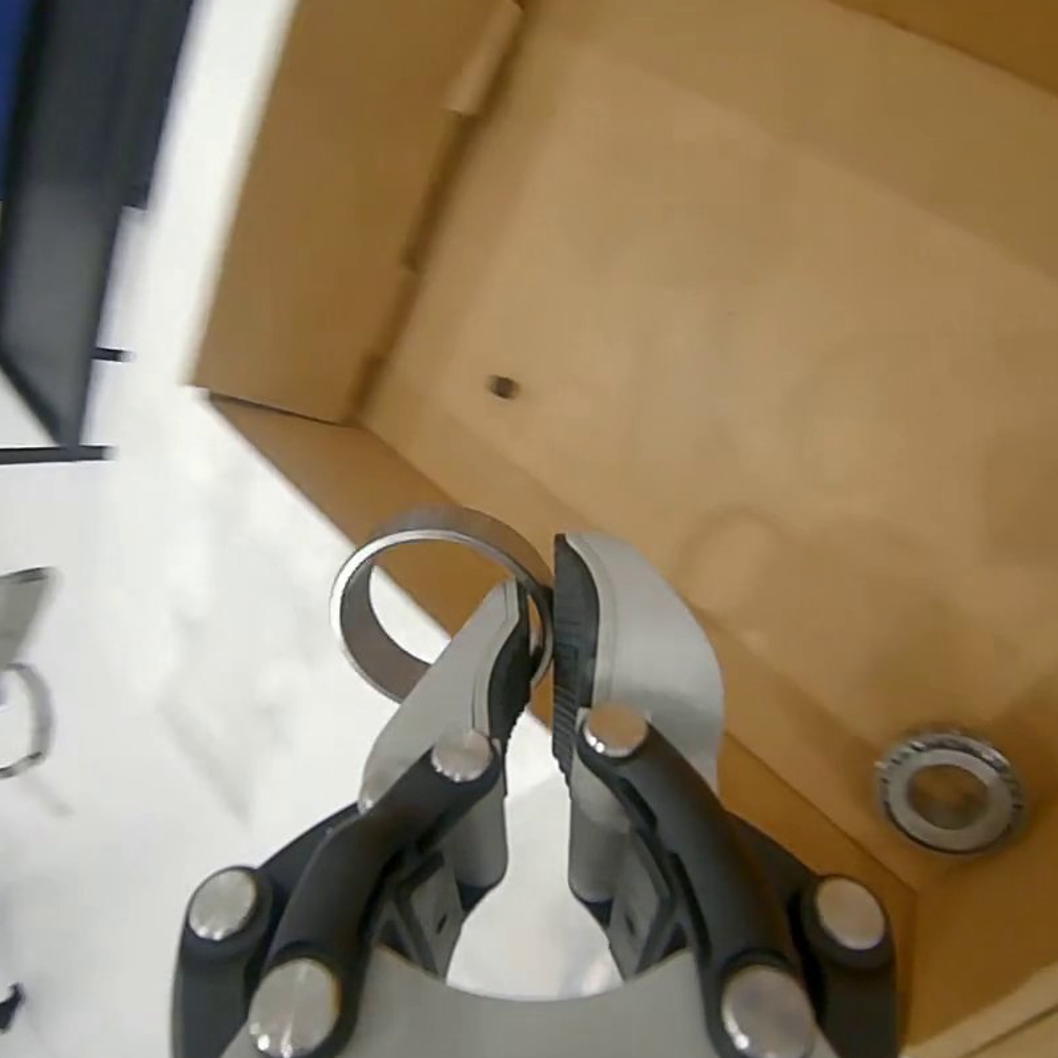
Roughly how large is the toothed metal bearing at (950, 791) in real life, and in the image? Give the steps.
Physical size ≈ 3.7 cm
Edges: (950, 732), (950, 855)
Size in the image = 855 - 732 = 123 px
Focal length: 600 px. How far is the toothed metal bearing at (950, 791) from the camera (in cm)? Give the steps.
Distance from the camera = focal length * physical size / size in the image = 600 * 3.7 / 123 = 18.0 cm
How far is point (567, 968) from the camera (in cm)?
28.5
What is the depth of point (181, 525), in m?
0.376
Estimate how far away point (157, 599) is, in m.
0.397
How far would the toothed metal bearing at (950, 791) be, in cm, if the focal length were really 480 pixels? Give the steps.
Distance from the camera = focal length * physical size / size in the image = 480 * 3.7 / 123 = 14.4 cm
